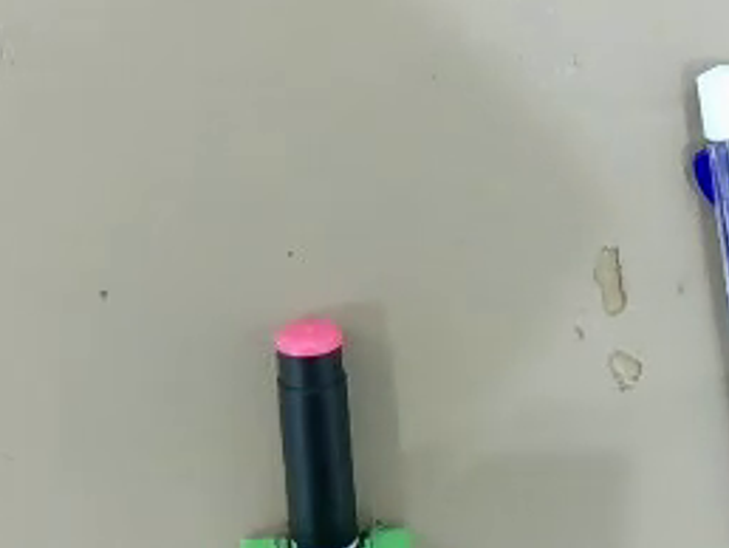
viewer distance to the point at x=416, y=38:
0.131 m.
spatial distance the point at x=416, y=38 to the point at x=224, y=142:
0.029 m.
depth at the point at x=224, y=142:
0.134 m.
